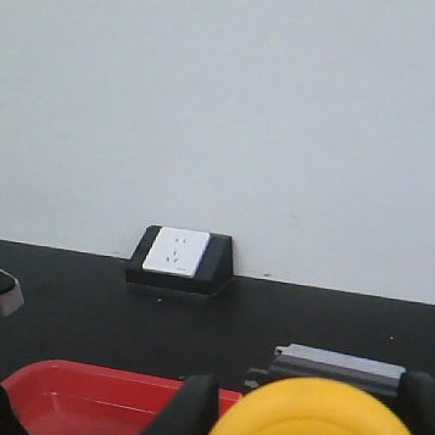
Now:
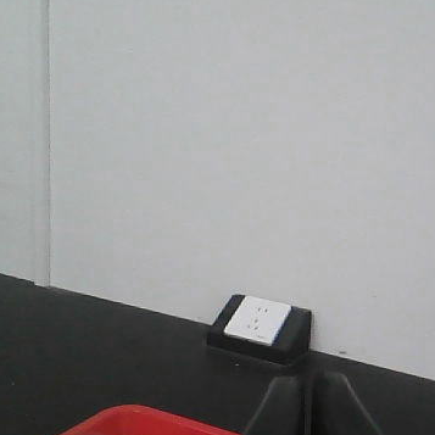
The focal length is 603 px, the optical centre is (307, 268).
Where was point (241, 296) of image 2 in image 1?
[157, 227]
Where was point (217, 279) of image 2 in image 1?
[129, 211]
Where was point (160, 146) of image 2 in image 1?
[45, 70]
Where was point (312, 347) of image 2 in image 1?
[236, 273]
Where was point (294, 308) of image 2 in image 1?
[213, 236]
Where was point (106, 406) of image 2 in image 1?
[23, 361]
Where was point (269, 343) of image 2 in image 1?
[191, 274]
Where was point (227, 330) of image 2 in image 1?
[145, 265]
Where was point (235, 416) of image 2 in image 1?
[161, 355]
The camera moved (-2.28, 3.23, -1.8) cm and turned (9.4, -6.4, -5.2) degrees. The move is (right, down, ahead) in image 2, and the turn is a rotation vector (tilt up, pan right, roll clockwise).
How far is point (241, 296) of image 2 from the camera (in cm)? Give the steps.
In image 1: (157, 227)
Lens distortion: small
Corrected for the turn = (157, 227) rotated by (-9.4, 6.4, 5.2) degrees = (227, 316)
Disparity in y = 316 - 296 = 20 px
Pixels from centre = 316 - 268 = 48 px
Depth = (focal length * move down - pixels from centre * move ahead) / disparity = (603 * 3.23 - 48 * (-1.8)) / 20 = (1947.69 - (-86.4)) / 20 = 2034.09 / 20 = 101.7 cm
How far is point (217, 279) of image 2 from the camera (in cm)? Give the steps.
In image 1: (129, 211)
Lens distortion: small
Corrected for the turn = (129, 211) rotated by (-9.4, 6.4, 5.2) degrees = (202, 298)
Disparity in y = 298 - 279 = 19 px
Pixels from centre = 298 - 268 = 30 px
Depth = (focal length * move down - pixels from centre * move ahead) / disparity = (603 * 3.23 - 30 * (-1.8)) / 19 = (1947.69 - (-54)) / 19 = 2001.69 / 19 = 105.4 cm
